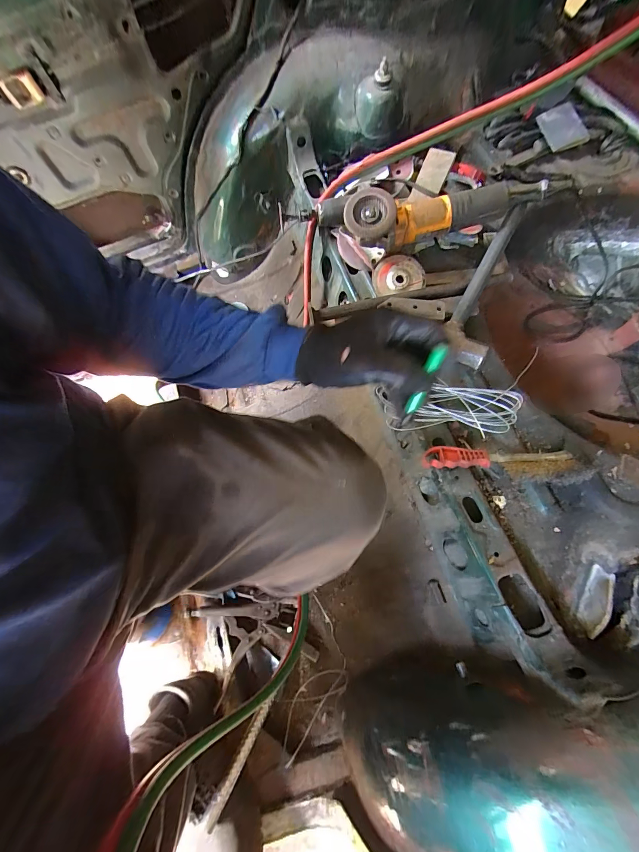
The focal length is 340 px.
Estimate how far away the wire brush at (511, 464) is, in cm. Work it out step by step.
Edges: (422, 459), (580, 466)
Actual size parallel to the image plane: about 23.2 cm
Apparent size = sqrt((580 - 422)^2 + (466 - 459)^2) = 158 px
Distance from the camera = focal length * actual size / apparent size = 340 * 23.2 / 158 = 49.9 cm
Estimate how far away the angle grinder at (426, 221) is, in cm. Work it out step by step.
Edges: (342, 215), (509, 207)
Actual size parallel to the image plane: about 29.1 cm
Apparent size = sqrt((509 - 342)^2 + (215 - 207)^2) = 167 px
Distance from the camera = focal length * actual size / apparent size = 340 * 29.1 / 167 = 59.2 cm
